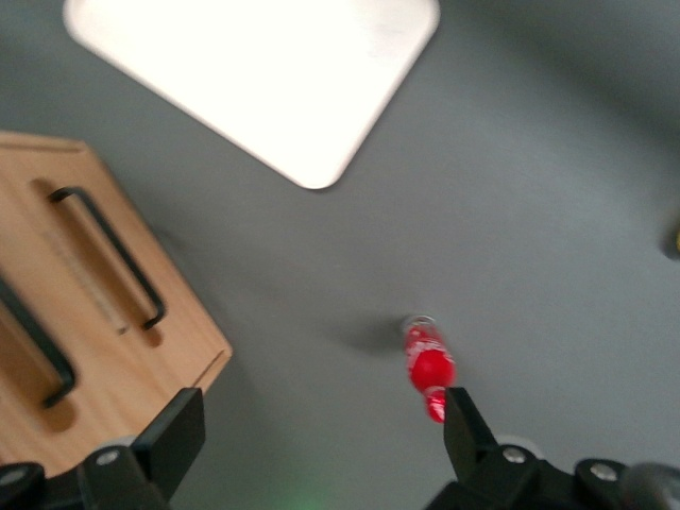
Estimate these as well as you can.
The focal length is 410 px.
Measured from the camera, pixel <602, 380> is 0.58 meters away.
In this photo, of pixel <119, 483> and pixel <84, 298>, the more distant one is pixel <84, 298>.
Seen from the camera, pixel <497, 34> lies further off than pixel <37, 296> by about 0.14 meters.
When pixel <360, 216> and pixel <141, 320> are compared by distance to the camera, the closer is pixel <141, 320>.
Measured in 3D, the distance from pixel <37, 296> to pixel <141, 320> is 0.11 meters.
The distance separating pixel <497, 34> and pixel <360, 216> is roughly 0.27 meters.
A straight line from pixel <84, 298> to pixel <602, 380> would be 0.66 meters long.
